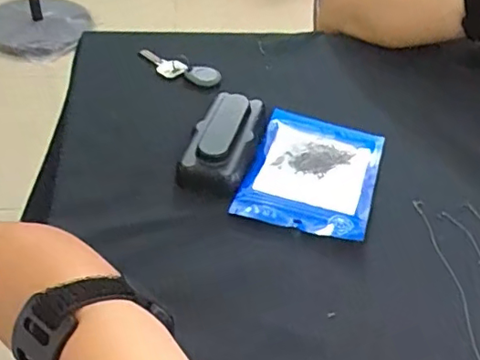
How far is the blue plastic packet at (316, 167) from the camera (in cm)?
44.8
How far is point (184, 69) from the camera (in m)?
0.544
